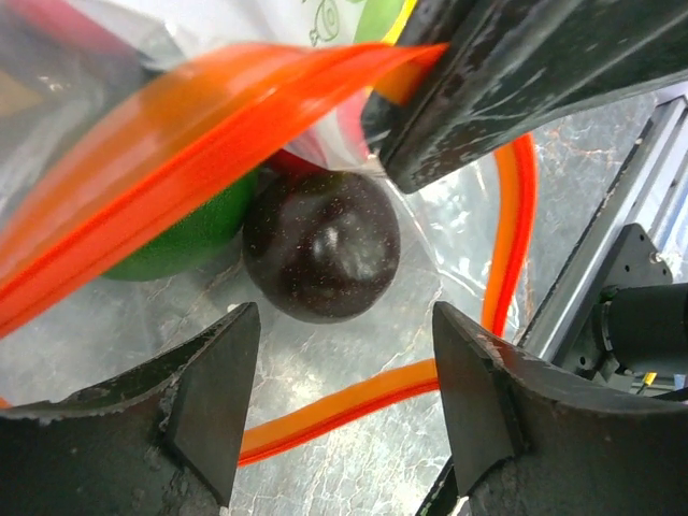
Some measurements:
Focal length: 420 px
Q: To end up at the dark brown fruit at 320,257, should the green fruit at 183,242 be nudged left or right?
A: right
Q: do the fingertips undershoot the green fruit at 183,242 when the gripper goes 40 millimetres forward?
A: no
